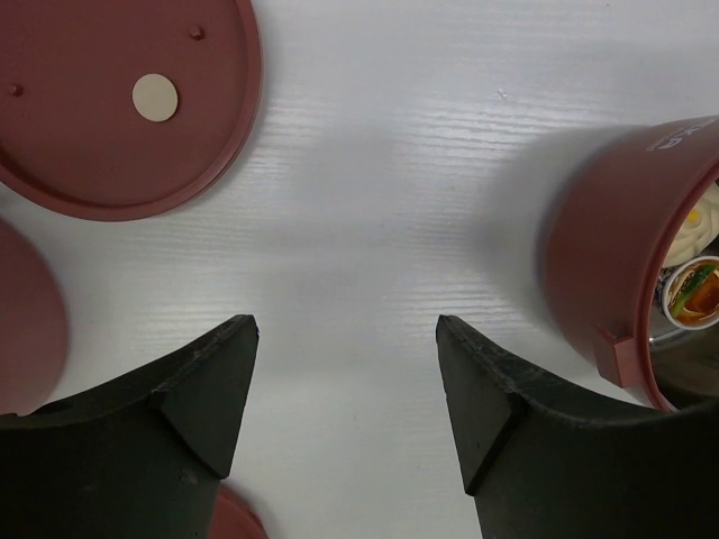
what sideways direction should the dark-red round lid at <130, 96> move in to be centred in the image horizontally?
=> right
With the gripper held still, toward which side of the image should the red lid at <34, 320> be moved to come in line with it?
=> right
